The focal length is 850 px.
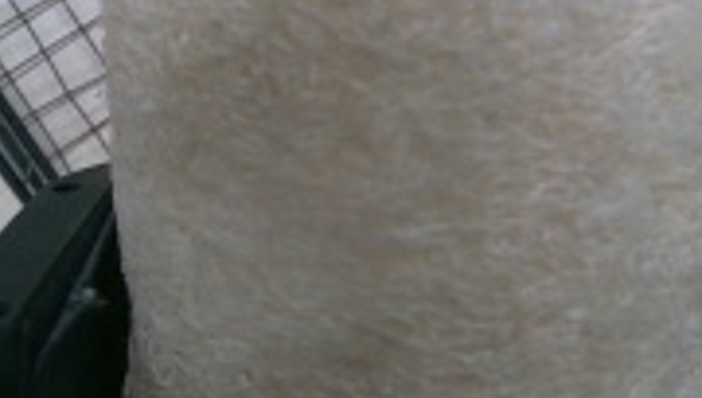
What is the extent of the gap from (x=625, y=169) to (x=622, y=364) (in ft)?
0.054

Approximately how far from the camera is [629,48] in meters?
0.063

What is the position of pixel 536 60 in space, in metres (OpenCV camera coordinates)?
(0.013, -0.010, 0.062)

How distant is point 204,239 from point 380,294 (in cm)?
1.5

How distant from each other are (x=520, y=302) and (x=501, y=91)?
0.017 metres

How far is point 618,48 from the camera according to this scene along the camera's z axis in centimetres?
6.3

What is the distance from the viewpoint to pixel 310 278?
0.224ft

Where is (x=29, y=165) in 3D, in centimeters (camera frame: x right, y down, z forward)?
(-9.5, -1.0, 24.5)

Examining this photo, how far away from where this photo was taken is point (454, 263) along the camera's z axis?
0.066 meters

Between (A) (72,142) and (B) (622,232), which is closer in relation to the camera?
(B) (622,232)

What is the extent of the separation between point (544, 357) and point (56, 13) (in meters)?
0.218

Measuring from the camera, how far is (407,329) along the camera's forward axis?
6.8cm

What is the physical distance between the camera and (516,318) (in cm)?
6.8

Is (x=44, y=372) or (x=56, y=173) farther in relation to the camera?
(x=56, y=173)

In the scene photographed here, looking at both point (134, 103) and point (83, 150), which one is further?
point (83, 150)

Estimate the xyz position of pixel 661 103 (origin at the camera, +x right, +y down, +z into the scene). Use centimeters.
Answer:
(2.4, -0.7, 6.5)

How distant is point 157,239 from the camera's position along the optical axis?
0.071 meters

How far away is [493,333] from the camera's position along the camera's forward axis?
0.222 feet

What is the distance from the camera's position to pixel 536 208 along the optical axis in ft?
0.215
